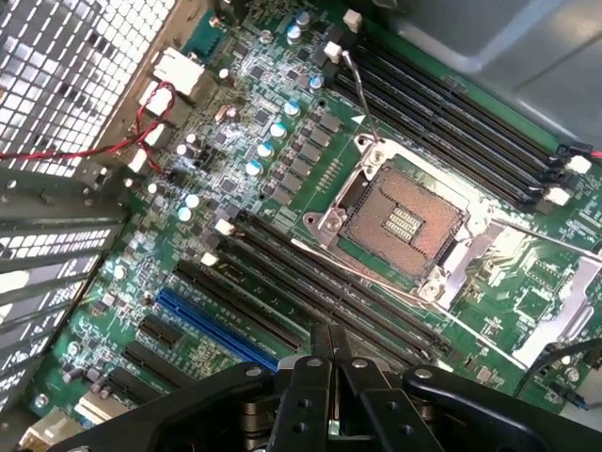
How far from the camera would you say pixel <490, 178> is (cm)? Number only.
21.3
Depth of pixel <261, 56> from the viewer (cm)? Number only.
22.2
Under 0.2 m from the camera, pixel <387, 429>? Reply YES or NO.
YES
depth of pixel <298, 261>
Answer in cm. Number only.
22.4
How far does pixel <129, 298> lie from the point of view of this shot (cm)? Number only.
23.3
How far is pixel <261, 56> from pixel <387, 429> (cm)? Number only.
21.1
